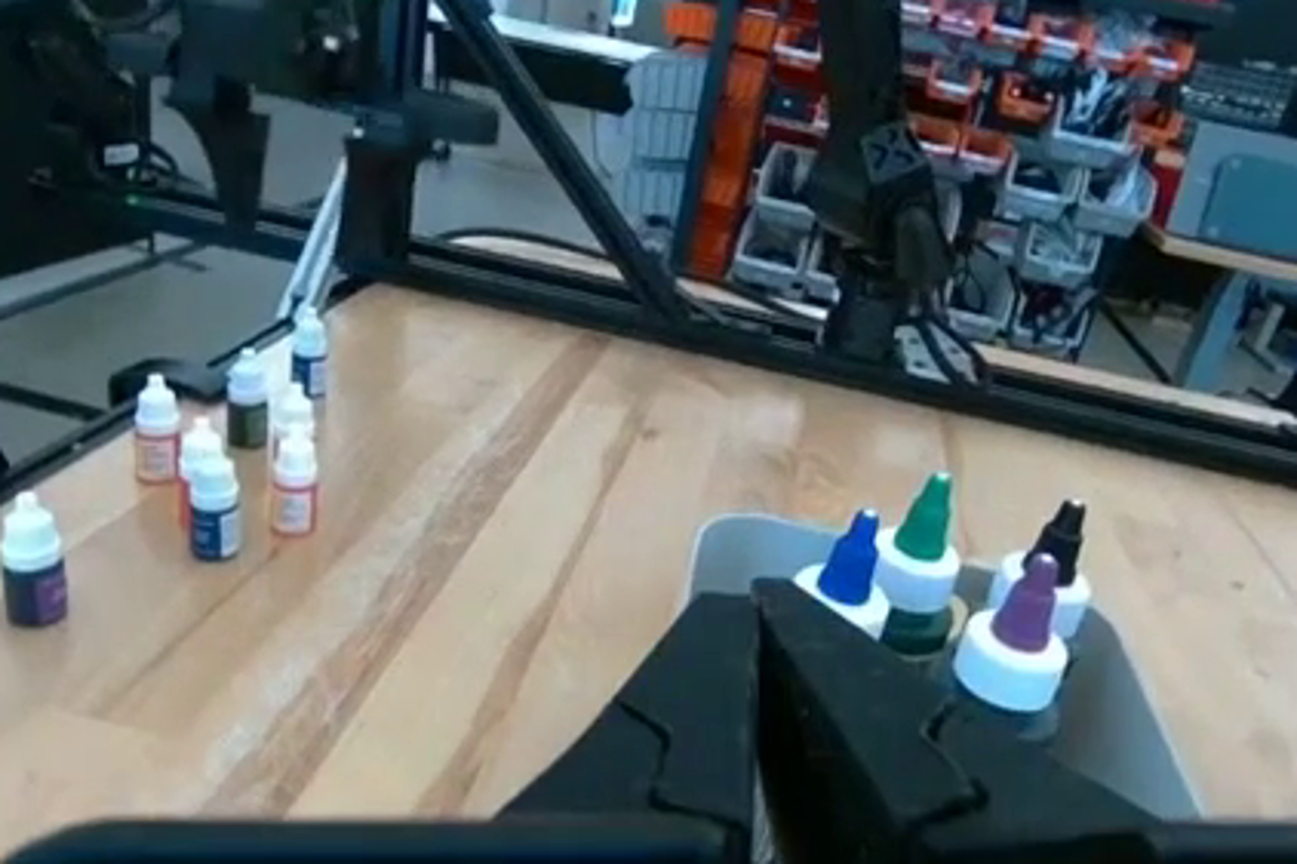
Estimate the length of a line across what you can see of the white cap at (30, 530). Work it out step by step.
Real span ~ 2.7 cm
Edges: (30, 493), (30, 570)
Span in the image = 570 - 493 = 77 px
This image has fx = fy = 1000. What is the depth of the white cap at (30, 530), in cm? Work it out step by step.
Depth = focal length * real span / span in the image = 1000 * 2.7 / 77 = 35.1 cm
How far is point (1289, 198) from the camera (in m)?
1.970
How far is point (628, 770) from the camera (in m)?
0.064
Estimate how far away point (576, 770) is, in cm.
6.4
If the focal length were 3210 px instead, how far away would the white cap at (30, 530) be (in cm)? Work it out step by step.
Depth = focal length * real span / span in the image = 3210 * 2.7 / 77 = 112.6 cm
